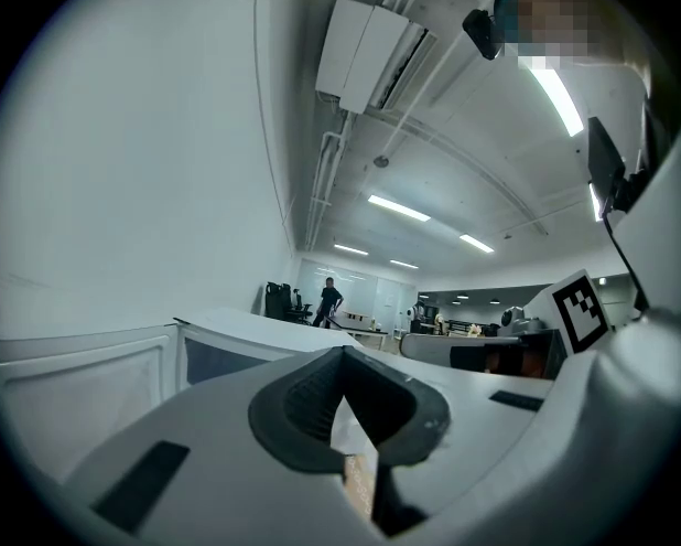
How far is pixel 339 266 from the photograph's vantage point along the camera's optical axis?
555.8cm

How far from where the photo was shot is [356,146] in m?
2.432

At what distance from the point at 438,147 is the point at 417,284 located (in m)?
4.612

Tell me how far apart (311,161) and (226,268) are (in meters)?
2.604

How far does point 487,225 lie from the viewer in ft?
11.410

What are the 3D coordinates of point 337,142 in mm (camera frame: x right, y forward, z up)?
(-30, 1632, 1518)

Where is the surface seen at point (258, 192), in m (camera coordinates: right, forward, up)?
(-0.700, 1.243, 0.684)

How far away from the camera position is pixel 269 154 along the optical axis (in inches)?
45.15

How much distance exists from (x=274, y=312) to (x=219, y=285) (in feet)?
4.740

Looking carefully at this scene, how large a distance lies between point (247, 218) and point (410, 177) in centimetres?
305.9

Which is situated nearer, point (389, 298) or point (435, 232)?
point (435, 232)

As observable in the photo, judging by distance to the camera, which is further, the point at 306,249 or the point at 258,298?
the point at 306,249

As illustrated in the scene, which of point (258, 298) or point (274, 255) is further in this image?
point (274, 255)

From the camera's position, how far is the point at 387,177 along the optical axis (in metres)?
3.006

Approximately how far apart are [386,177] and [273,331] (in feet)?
11.564

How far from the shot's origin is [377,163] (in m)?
1.823

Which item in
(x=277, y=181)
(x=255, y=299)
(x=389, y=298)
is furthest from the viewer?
(x=389, y=298)

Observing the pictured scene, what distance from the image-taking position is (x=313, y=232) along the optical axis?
14.851ft

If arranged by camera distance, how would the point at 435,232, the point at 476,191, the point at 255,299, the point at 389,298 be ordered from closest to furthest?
the point at 255,299 → the point at 476,191 → the point at 435,232 → the point at 389,298

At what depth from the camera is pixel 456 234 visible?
424.7 centimetres

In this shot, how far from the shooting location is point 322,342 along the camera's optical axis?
39.0 cm

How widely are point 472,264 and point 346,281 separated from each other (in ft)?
14.455

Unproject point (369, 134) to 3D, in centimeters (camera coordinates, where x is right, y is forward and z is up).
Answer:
(46.5, 212.5, 218.5)
